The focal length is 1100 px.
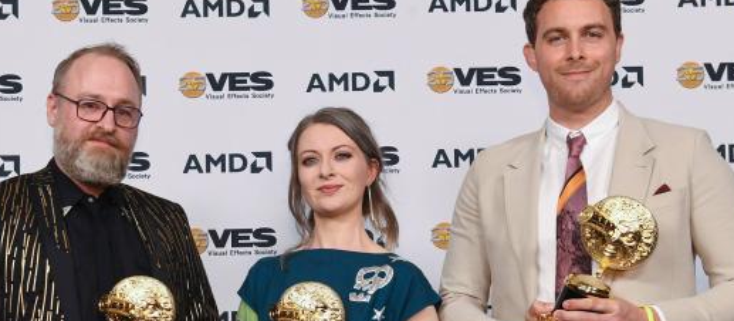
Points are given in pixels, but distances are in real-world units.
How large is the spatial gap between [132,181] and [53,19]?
586 mm

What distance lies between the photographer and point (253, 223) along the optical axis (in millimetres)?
3498

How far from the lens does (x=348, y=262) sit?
261 cm

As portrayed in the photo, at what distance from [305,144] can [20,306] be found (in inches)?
30.2

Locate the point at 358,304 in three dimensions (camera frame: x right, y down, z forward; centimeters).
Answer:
(-2, 33, 255)

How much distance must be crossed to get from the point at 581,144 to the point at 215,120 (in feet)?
4.78

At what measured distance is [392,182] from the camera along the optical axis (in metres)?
3.49

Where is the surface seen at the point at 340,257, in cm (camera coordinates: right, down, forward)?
(-6, 23, 262)

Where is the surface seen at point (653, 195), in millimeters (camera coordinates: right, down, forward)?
(593, 72, 2293)

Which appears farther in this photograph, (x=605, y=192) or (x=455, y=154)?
(x=455, y=154)

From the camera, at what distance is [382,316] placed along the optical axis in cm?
255

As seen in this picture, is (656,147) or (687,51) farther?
(687,51)

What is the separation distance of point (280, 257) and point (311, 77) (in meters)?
0.97

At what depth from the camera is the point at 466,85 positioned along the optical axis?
3496mm

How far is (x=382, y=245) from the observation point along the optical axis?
3036mm

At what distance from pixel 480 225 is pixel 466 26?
113 cm

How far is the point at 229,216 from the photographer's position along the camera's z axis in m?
3.50

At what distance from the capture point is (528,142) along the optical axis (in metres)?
2.54

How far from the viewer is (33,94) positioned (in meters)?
3.49

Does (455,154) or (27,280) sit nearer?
(27,280)

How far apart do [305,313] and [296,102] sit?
4.27ft
